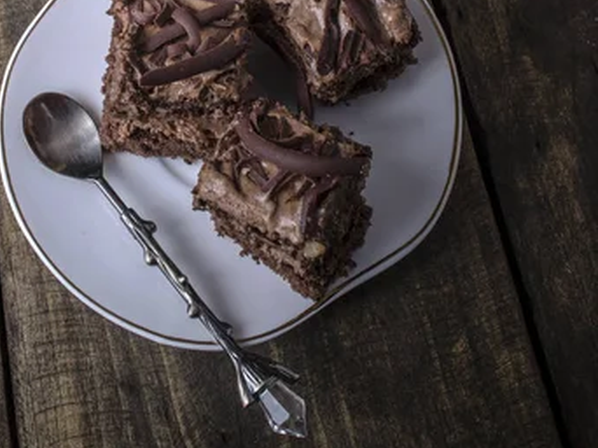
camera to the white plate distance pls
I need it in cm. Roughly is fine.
56
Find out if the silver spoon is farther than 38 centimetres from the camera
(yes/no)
yes
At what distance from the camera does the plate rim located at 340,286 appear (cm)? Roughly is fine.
54
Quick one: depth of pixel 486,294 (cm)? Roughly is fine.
56
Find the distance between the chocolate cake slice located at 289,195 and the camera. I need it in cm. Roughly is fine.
53
